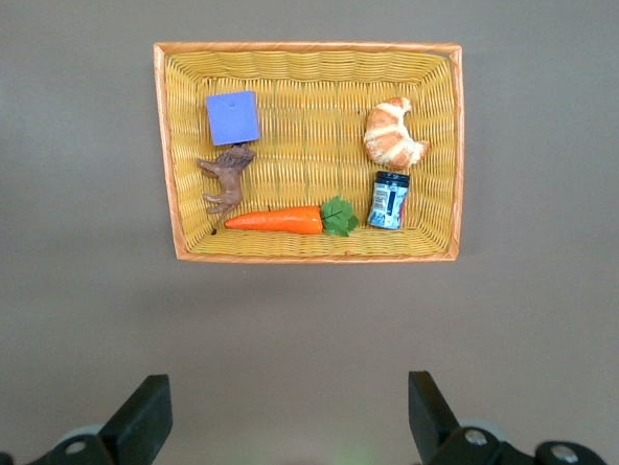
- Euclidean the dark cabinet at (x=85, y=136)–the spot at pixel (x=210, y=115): dark cabinet not visible
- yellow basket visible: yes
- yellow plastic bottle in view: no
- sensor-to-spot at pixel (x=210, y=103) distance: 52.6 cm
